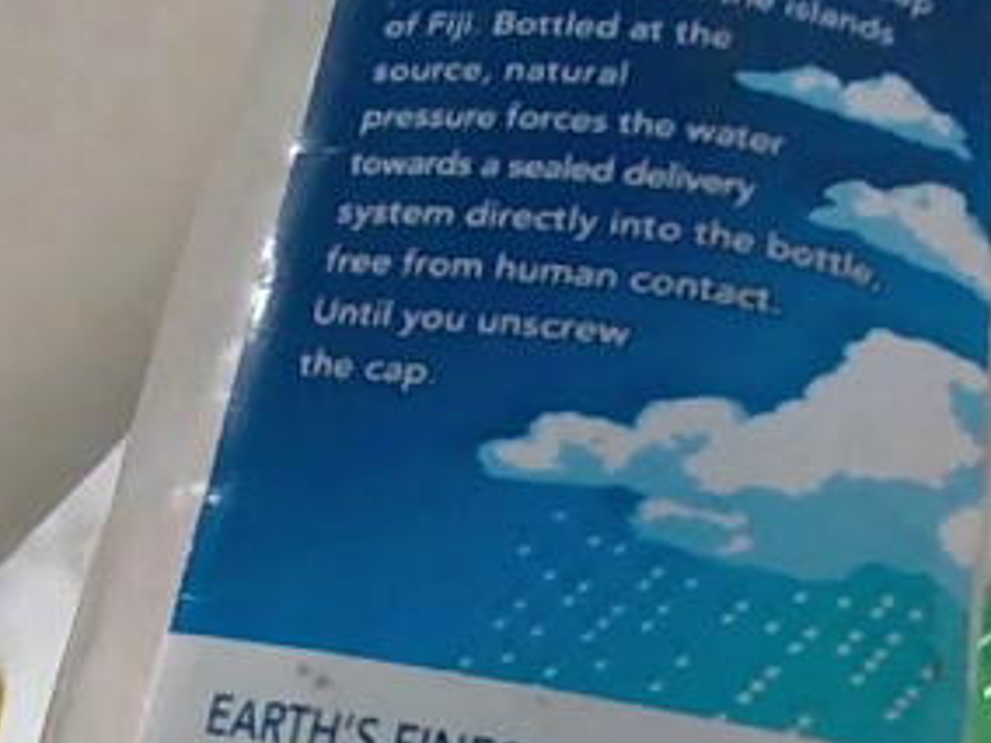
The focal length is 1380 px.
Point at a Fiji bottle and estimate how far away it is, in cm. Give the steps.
Position in the image: (567, 507)
Edges: (126, 464), (982, 532)
Size in the image = √((982 − 126)² + (532 − 464)²) = 859 px
Actual size ≈ 4.5 cm
Distance = focal length × actual size ÷ size in the image = 1380 × 4.5 ÷ 859 = 7.2 cm
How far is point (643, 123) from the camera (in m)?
0.071
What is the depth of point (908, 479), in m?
0.068
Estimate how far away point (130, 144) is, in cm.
69.0
